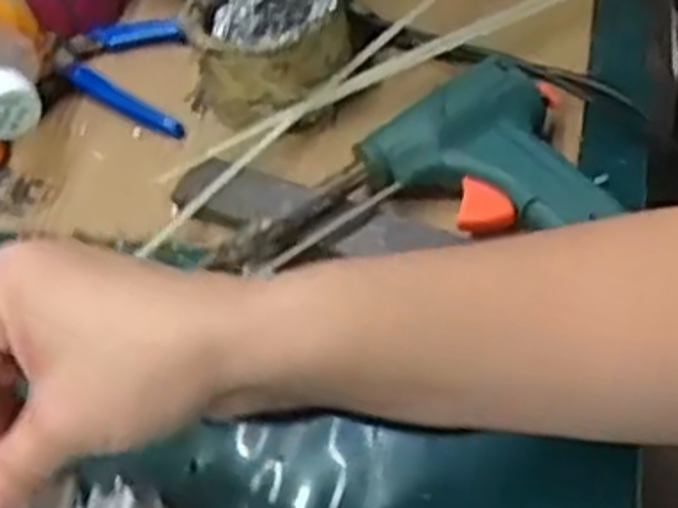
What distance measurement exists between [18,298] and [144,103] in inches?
9.73

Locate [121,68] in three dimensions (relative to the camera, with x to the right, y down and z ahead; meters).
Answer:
(-0.122, -0.105, 0.618)

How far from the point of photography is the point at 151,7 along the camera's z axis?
0.652 m

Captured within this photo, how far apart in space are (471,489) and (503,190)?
14.1 centimetres

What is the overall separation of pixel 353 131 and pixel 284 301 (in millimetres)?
232

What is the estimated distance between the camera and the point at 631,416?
0.378 meters

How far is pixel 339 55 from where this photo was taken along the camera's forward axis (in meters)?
0.561

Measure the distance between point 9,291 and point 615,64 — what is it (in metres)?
0.384

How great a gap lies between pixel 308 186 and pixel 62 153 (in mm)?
145

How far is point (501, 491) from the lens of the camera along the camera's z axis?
1.399 feet

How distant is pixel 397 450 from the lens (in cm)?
44.6

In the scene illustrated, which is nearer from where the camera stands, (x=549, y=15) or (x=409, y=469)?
(x=409, y=469)

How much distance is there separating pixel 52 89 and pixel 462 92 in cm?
24.0

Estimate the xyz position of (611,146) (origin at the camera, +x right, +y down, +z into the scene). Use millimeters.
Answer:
(136, -54, 526)

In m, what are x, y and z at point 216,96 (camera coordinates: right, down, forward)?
(-0.064, -0.083, 0.572)

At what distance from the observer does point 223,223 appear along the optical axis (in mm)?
536

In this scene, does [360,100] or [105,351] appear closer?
[105,351]

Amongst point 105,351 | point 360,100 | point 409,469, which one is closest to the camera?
point 105,351

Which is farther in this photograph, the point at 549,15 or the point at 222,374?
the point at 549,15

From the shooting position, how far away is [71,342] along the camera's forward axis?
1.142ft

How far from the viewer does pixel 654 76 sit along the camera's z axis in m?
0.631

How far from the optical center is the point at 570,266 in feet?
1.191

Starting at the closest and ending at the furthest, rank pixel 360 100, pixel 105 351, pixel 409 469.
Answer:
pixel 105 351 < pixel 409 469 < pixel 360 100
